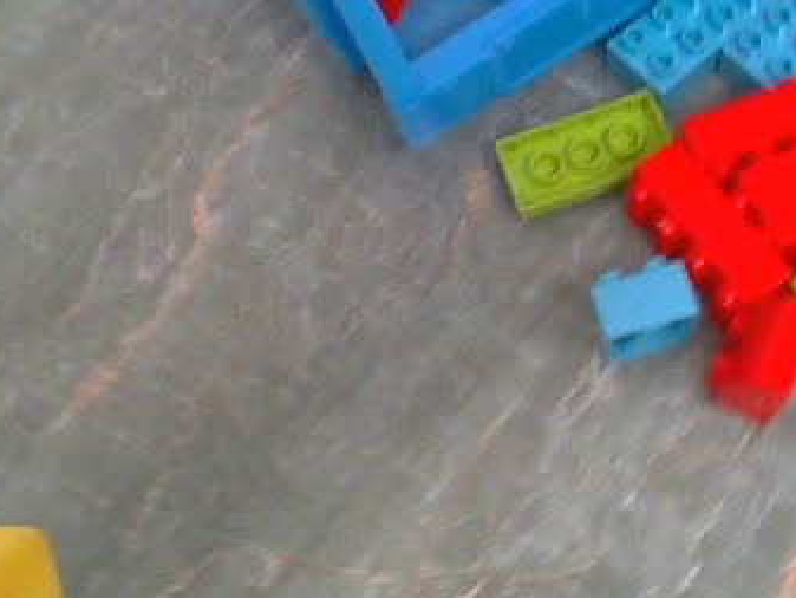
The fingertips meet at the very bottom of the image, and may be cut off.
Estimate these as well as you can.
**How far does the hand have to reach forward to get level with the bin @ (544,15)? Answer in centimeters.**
26.4cm

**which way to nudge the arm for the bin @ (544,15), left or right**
Right

